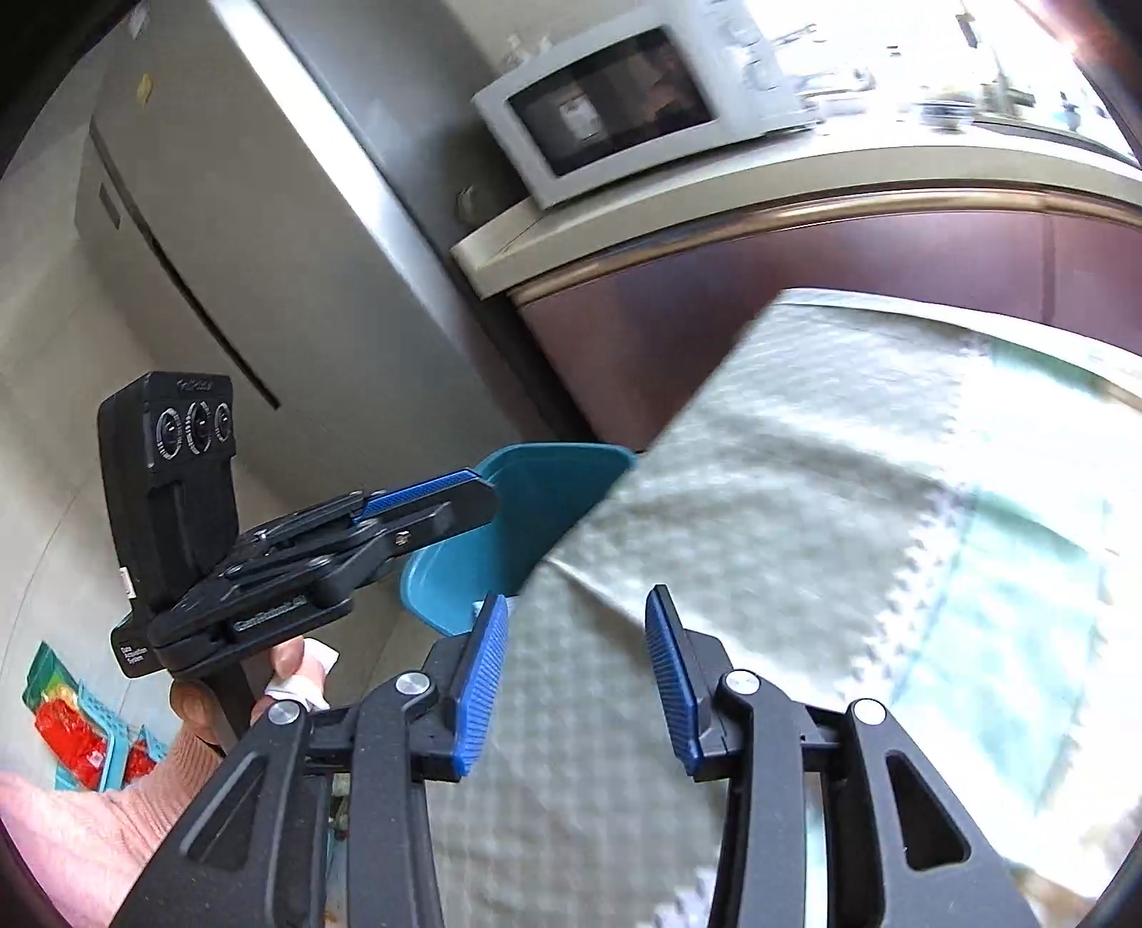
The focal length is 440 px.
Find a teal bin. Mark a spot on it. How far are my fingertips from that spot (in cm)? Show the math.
Where the fingertips would meet: at (578, 615), depth ~ 12.9 cm
Teal bin: at (544, 485), depth ~ 44.8 cm
Ahead = object depth - fingertip depth = 44.8 - 12.9 = 31.9 cm
Right of the fingertips ~ -3.1 cm
Down from the fingertips ~ -4.6 cm
Total distance = sqrt(ahead**2 + right**2 + down**2) = sqrt(31.9**2 + (-3.1)**2 + (-4.6)**2) = 32.4 cm
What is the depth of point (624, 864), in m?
0.114
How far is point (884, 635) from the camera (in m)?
0.125
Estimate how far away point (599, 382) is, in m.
0.634
